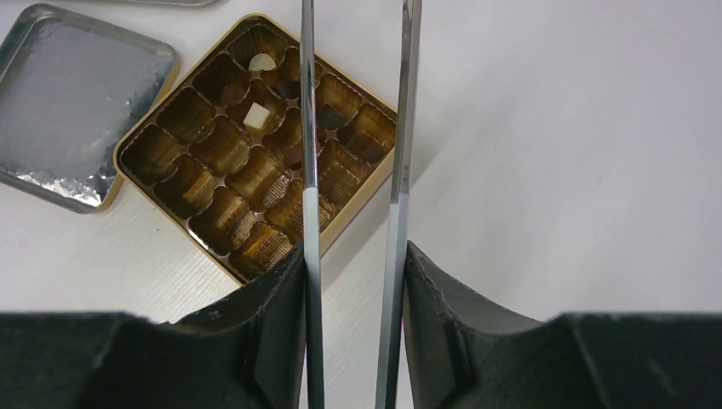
**how much further does the gripper need to advance to be level with the cream cube near (257, 115)
Answer in millimetres.**
The cream cube near (257, 115) is 176 mm ahead.

**How much more forward travel do the fingers need to be level with the tin near (177, 222) in millimetres?**
About 88 mm, forward only.

**Should you shift left or right to be lined up with the cream cube near (257, 115)?**
Left for the cream cube near (257, 115).

**Horizontal alignment with the tin near (177, 222) requires moving which way, left or right?**
From what I can see, left.

